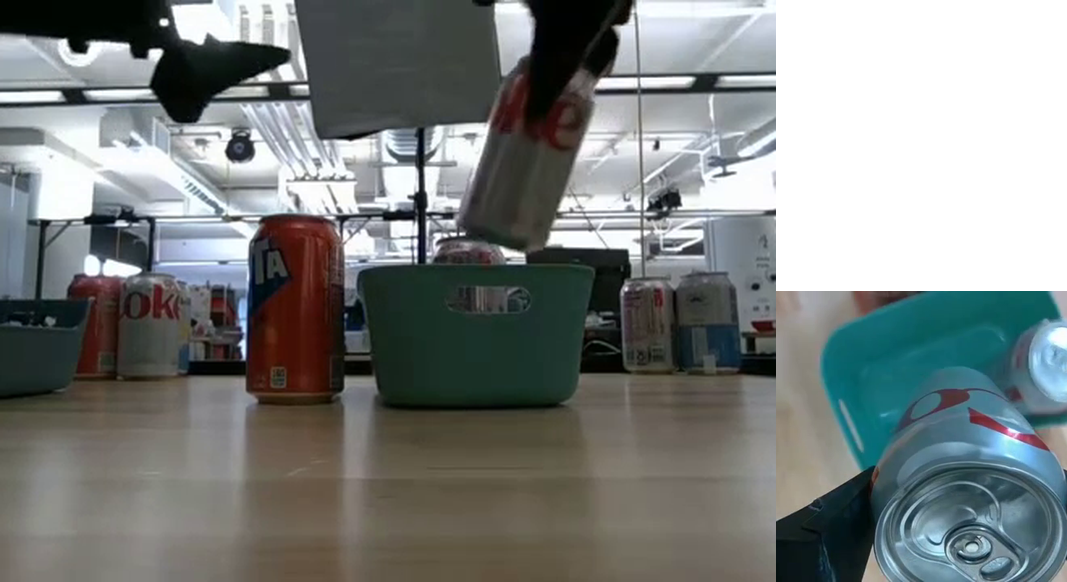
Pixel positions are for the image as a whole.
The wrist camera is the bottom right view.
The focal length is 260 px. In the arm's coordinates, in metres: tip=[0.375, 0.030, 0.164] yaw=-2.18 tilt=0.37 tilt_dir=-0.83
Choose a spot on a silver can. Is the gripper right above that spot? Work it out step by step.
Silver can: pixel (968, 494)
Going straight down, the gripper lands at: (969, 480)
Gap right in the image: about -0.009 m
Gap up in the image: about 0.004 m
Image right, in the arm's axes = (cos(yaw), sin(yaw)) = (cos(-2.18), sin(-2.18)) = (-0.572, -0.820)
Image up, in the arm's axes = (-sin(yaw), cos(yaw)) = (0.820, -0.572)
Move = gap right * image right + gap up * image up = -0.009 * (-0.572, -0.820) + 0.004 * (0.820, -0.572) = (0.008, 0.005) m
Target = tip + move = (0.375, 0.030) + (0.008, 0.005) = (0.383, 0.035) m
Distance to move = sqrt(0.008^2 + 0.005^2) = 0.009 m
Lined up (within 0.02 m)? 0.009 < 0.02, so yes
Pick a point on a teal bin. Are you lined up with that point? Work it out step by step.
Teal bin: pixel (888, 364)
Going straight down, the gripper lands at: (969, 480)
Gap right in the image: about -0.055 m
Gap up in the image: about 0.092 m
Image right, in the arm's axes = (cos(yaw), sin(yaw)) = (cos(-2.18), sin(-2.18)) = (-0.572, -0.820)
Image up, in the arm's axes = (-sin(yaw), cos(yaw)) = (0.820, -0.572)
Move = gap right * image right + gap up * image up = -0.055 * (-0.572, -0.820) + 0.092 * (0.820, -0.572) = (0.107, -0.008) m
Target = tip + move = (0.375, 0.030) + (0.107, -0.008) = (0.482, 0.022) m
Distance to move = sqrt(0.107^2 + (-0.008)^2) = 0.107 m
Lined up (within 0.02 m)? 0.107 >= 0.02, so no
